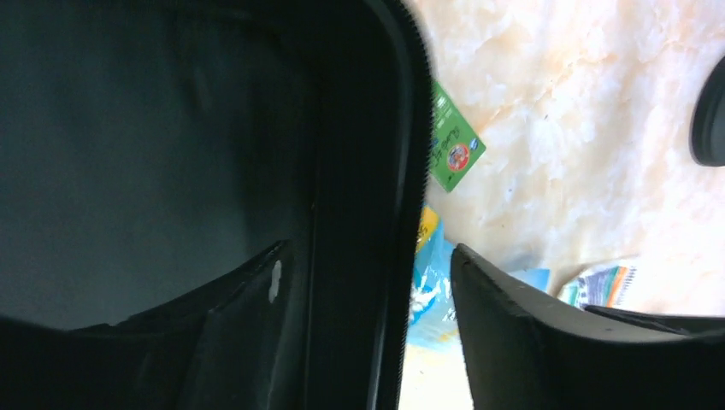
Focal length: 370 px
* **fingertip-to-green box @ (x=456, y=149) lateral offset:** 5 cm to the right.
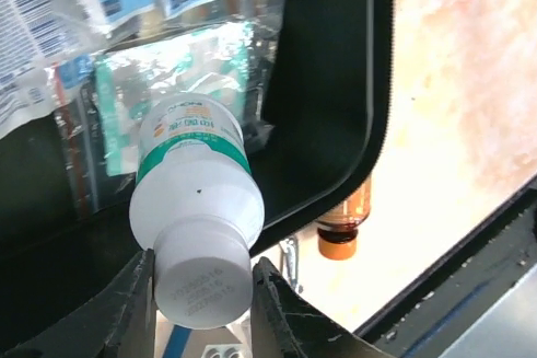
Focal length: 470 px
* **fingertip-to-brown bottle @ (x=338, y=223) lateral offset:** 9 cm to the right.
